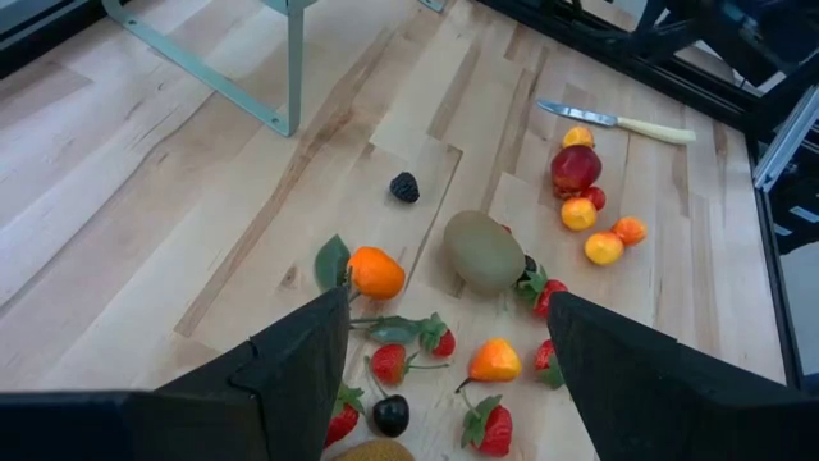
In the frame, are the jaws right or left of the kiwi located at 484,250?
Left
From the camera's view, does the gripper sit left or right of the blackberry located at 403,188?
Right
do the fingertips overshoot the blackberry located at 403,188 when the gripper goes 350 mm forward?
Yes
